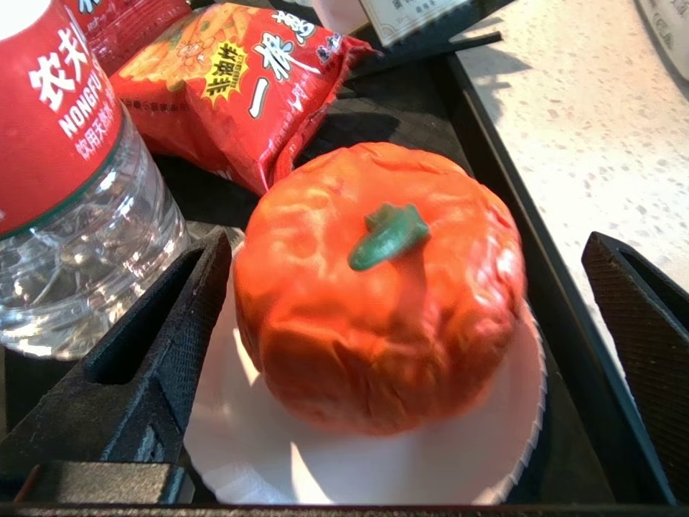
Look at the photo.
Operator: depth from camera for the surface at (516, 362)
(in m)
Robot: 0.132
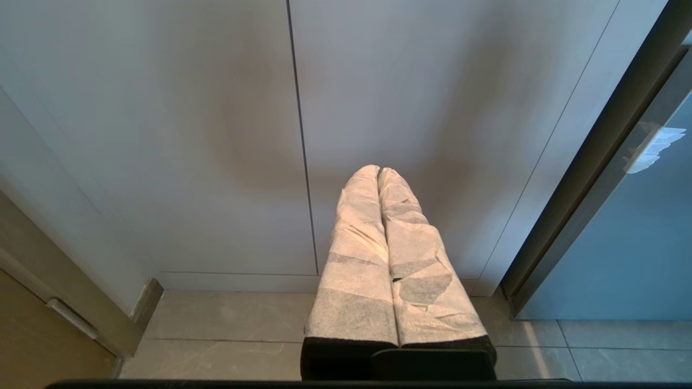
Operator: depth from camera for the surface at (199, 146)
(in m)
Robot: 0.670
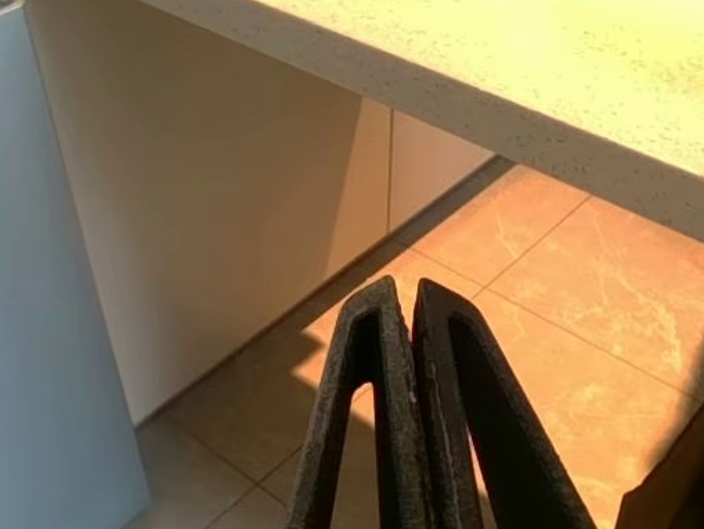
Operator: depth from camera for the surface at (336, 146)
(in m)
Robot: 1.392
